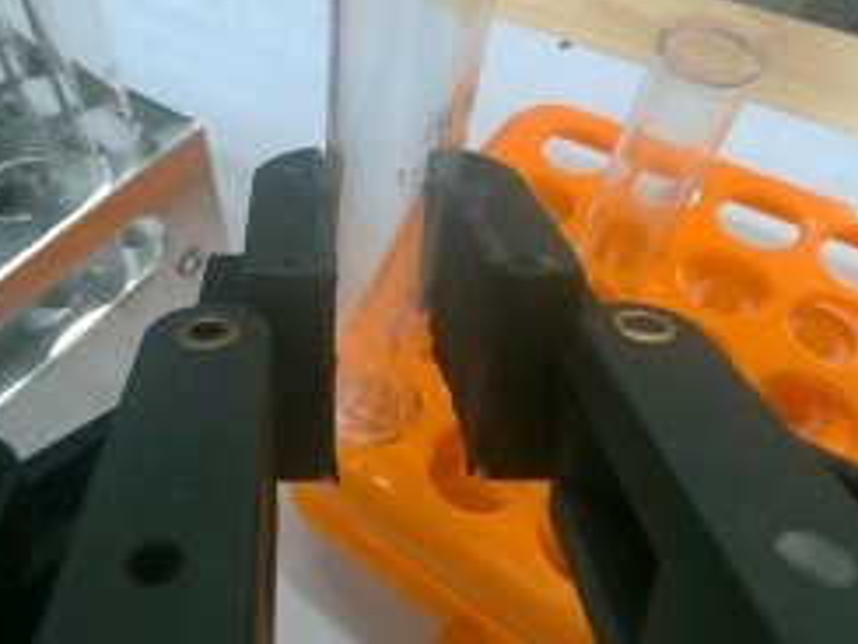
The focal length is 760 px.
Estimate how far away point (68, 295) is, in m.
0.170
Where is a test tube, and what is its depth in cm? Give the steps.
Position in the image: (705, 68)
Edge pixels: (622, 137), (703, 179)
Size in the image = √((703 − 622)² + (179 − 137)²) = 91 px
True size ≈ 1.4 cm
Depth = focal length × true size / size in the image = 760 × 1.4 / 91 = 11.7 cm
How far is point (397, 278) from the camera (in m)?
0.088
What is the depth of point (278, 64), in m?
0.317
